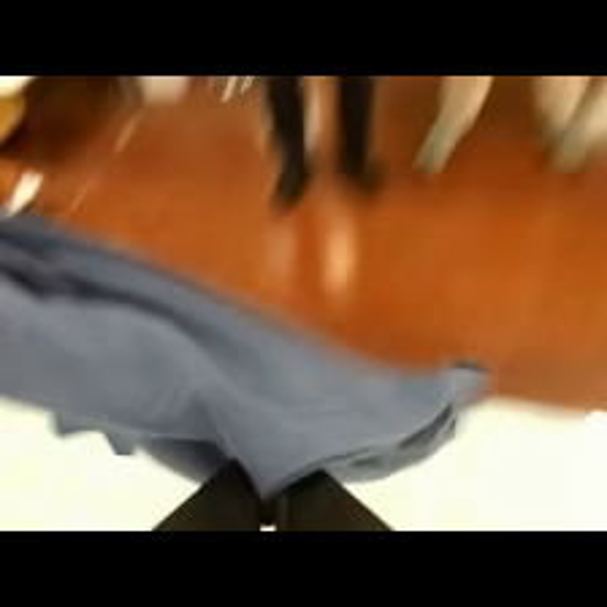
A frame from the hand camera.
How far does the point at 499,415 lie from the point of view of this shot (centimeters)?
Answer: Approximately 75.6 centimeters.
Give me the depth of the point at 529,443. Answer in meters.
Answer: Depth: 0.727 meters.
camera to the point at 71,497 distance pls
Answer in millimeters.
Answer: 787 millimeters.
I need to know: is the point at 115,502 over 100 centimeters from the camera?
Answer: no
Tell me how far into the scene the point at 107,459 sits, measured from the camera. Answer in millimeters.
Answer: I'd estimate 813 millimeters.
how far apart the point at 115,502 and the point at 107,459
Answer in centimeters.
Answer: Straight line: 6.6 centimeters.
